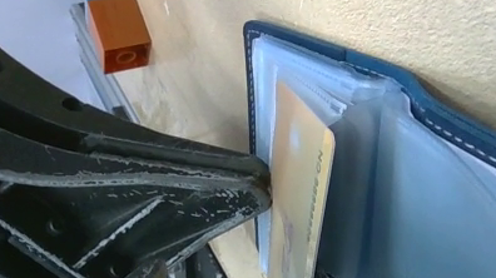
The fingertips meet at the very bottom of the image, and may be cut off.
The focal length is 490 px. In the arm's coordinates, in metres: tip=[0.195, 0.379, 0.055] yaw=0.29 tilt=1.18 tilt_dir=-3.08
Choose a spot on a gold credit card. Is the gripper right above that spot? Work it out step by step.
Gold credit card: pixel (302, 157)
Going straight down, the gripper lands at: (277, 254)
Gap right in the picture ~ 0.007 m
Gap up in the picture ~ 0.039 m
Picture right, in the arm's axes = (cos(yaw), sin(yaw)) = (cos(0.29), sin(0.29)) = (0.958, 0.286)
Picture up, in the arm's axes = (-sin(yaw), cos(yaw)) = (-0.286, 0.958)
Move = gap right * picture right + gap up * picture up = 0.007 * (0.958, 0.286) + 0.039 * (-0.286, 0.958) = (-0.004, 0.039) m
New position = tip + move = (0.195, 0.379) + (-0.004, 0.039) = (0.191, 0.418) m
Distance to move = sqrt((-0.004)**2 + 0.039**2) = 0.039 m
Lined up (within 0.02 m)? 0.039 >= 0.02, so no
